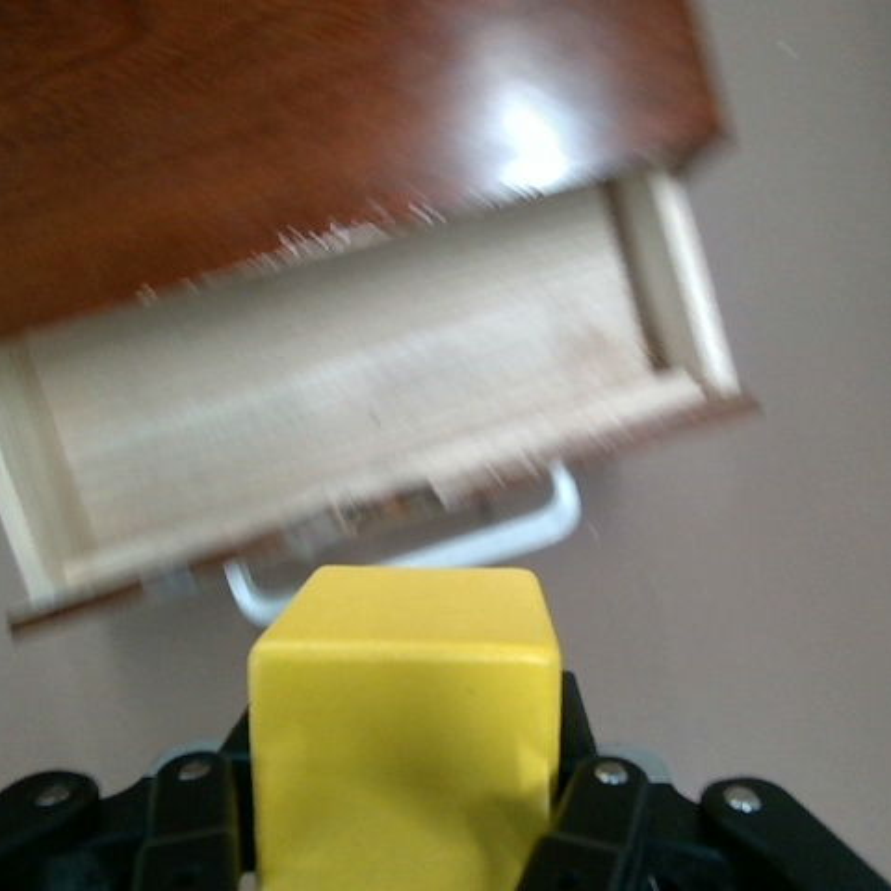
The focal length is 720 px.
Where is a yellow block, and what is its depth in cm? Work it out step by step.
Location: (405, 685)
Opposite edges: (251, 728), (557, 728)
Size in the image = 557 - 251 = 306 px
Physical size ≈ 5.0 cm
Distance = focal length · physical size / size in the image = 720 · 5.0 / 306 = 11.8 cm
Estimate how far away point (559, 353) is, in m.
0.37
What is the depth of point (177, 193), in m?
0.27
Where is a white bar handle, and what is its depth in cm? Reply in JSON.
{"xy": [526, 533], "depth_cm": 33.2}
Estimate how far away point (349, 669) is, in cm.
11.4
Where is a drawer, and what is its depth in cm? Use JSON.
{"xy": [182, 427], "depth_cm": 35.4}
